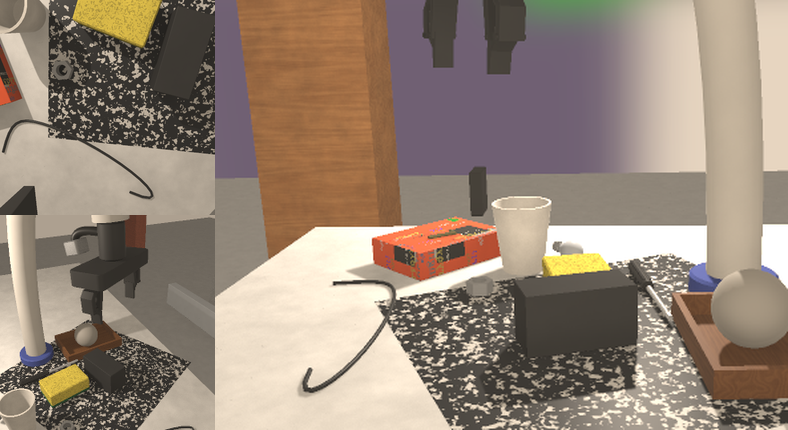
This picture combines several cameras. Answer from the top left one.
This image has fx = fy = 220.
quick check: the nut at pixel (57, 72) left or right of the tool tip left
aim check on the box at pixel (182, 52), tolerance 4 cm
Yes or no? no
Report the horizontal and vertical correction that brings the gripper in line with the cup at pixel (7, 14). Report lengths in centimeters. left 17.1; up 13.3
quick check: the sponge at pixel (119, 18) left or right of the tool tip left
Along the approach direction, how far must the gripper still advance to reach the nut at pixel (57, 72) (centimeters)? 23.2
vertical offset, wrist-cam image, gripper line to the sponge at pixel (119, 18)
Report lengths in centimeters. up 12.3
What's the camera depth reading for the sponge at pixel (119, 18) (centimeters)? 27.2
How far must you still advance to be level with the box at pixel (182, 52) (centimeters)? 18.0
